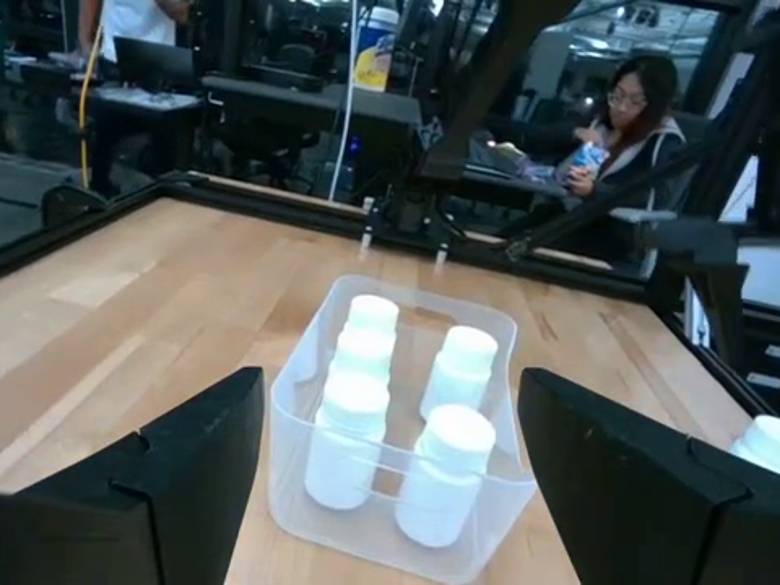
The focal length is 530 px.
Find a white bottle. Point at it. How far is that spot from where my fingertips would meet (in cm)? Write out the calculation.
Where the fingertips would meet: pixel (380, 389), depth ≈ 11.0 cm
White bottle: pixel (441, 488), depth ≈ 24.6 cm
Forward = object depth − fingertip depth = 24.6 − 11.0 = 13.6 cm
Right of the fingertips ≈ 4.1 cm
Down from the fingertips ≈ 7.0 cm
Distance = √(forward² + right² + down²) = √(13.6² + 4.1² + 7.0²) = 15.8 cm
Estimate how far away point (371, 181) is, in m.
1.09
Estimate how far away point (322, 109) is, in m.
1.08
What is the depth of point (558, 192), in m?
1.08
